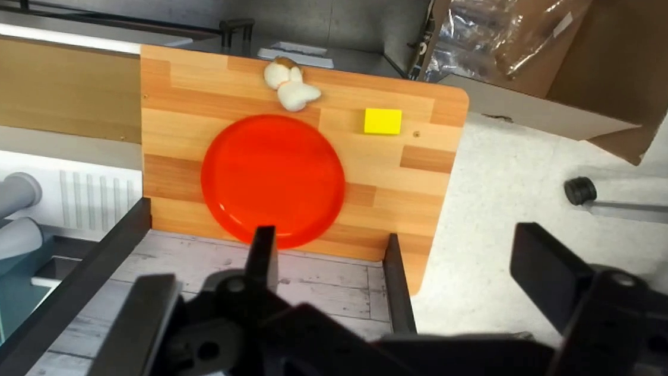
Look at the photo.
Please report the distance between the lens and the spot at pixel x=535, y=367. I need it in inches. No need to be exact. Write numbers in words. Three inches.
What's the depth of the spot at pixel x=647, y=155 in this frame (inches)? No need to be exact. Write numbers in words. Forty-one inches.
6 inches: is the spot at pixel x=273, y=335 farther than that from the camera? Yes or no? No.
How far is the spot at pixel x=202, y=219 from me, looking through this camera (inches)? No need to be exact. Write numbers in words. Twenty-three inches.
Distance of the spot at pixel x=67, y=125 from camera < 55 inches? Yes or no? Yes.
How far are the spot at pixel x=647, y=155 and the spot at pixel x=294, y=360 from each other (inches)? No need to be exact. Write numbers in words. Forty-eight inches.
Give me the range from the camera to the spot at pixel x=294, y=360. I need it in inches. No need to be exact. Write numbers in words. Three inches.
